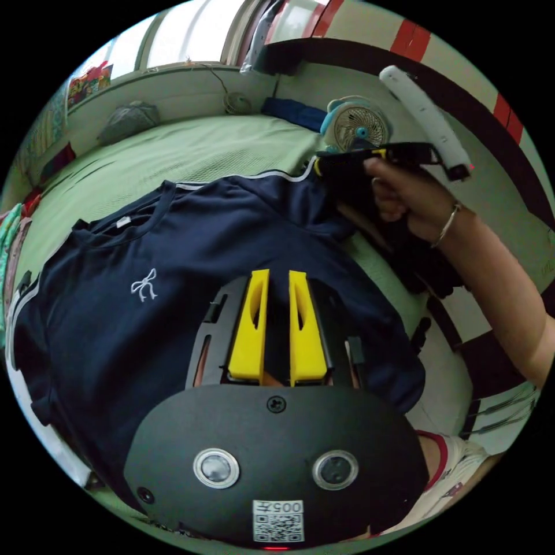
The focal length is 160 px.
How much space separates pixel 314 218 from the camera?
27.9cm

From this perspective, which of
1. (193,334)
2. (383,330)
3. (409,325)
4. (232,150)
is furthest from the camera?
(232,150)

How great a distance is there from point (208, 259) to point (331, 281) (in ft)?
0.555

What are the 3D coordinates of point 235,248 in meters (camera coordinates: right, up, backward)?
(-0.062, 0.046, -0.211)

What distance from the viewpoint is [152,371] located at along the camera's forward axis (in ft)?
0.409

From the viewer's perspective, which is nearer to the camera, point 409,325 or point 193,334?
point 193,334

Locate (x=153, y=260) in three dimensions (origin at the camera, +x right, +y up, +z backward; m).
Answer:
(-0.170, 0.029, -0.176)

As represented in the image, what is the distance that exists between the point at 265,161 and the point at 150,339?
48.3 centimetres

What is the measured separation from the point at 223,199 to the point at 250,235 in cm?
9.5

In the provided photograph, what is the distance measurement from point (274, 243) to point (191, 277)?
12.3cm

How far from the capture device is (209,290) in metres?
0.176

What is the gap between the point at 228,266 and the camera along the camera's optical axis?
19.4 cm

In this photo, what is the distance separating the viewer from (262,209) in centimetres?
24.6

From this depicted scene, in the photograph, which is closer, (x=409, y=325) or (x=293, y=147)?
(x=409, y=325)

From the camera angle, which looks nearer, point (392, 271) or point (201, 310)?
point (201, 310)

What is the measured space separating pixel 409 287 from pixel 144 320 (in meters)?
0.443

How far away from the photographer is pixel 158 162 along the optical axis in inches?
12.04

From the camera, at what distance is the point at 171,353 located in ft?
0.461

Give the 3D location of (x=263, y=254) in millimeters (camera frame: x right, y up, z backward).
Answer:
(-24, 38, -220)

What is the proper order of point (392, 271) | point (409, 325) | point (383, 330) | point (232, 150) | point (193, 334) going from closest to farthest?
point (193, 334), point (383, 330), point (409, 325), point (392, 271), point (232, 150)

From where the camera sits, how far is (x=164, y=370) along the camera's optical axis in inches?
5.13

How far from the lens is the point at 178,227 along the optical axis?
0.211m

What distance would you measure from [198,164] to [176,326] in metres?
0.392
